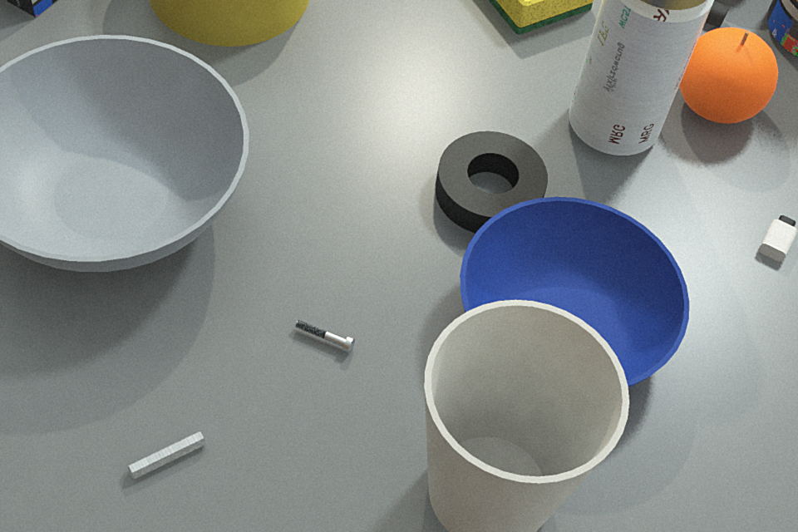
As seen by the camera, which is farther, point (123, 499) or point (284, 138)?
point (284, 138)

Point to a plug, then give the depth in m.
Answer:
(779, 238), 0.706 m

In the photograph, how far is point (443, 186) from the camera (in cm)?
69.6

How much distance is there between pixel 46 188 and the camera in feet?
2.258

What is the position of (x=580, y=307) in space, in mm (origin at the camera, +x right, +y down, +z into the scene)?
(106, 24, 673)

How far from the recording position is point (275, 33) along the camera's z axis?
77.9cm

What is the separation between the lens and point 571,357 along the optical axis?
550 mm

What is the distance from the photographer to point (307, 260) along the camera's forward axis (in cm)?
68.0

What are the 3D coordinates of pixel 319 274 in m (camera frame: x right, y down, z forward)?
(-0.046, 0.005, 0.675)

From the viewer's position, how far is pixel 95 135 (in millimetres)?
712

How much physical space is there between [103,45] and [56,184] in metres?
0.088

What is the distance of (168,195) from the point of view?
0.694 metres

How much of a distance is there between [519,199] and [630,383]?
143 mm

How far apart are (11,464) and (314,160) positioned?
0.847 feet

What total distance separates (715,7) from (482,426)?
1.241ft

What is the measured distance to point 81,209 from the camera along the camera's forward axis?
2.240 feet

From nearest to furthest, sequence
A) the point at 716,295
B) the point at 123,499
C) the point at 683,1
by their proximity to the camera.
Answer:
the point at 123,499 → the point at 683,1 → the point at 716,295

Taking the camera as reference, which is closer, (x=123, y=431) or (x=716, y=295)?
(x=123, y=431)
